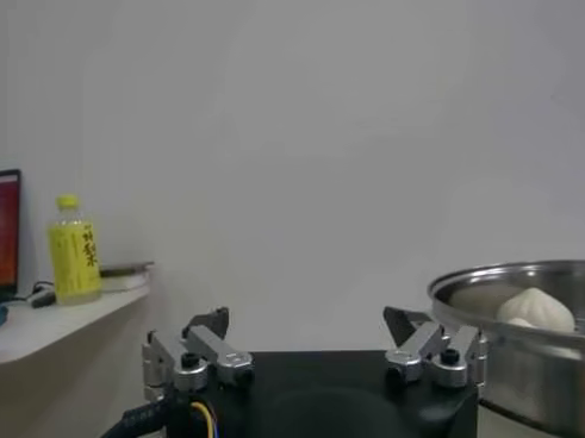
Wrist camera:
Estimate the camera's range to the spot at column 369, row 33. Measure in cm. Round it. approx. 69 cm
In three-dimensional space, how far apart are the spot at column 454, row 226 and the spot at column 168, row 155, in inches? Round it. approx. 21 in
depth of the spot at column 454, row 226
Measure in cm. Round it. approx. 69 cm
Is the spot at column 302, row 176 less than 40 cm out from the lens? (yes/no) no
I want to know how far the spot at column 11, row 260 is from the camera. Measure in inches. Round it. approx. 28 in
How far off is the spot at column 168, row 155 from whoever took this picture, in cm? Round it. approx. 72 cm
